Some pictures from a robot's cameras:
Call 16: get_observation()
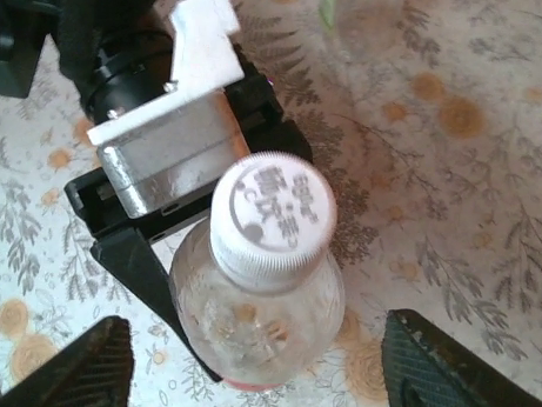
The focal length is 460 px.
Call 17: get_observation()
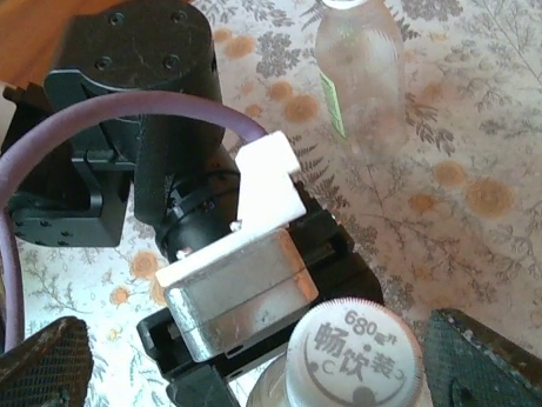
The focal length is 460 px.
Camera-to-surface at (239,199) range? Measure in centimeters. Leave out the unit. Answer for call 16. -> 10.5
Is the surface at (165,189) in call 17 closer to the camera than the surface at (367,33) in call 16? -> Yep
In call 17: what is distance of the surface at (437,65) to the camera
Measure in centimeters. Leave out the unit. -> 49.6
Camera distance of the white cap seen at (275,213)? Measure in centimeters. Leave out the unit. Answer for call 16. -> 10.5
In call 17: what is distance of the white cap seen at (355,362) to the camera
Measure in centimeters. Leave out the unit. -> 10.0
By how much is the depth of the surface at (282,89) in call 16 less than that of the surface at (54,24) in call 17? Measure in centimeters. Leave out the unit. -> 22.8
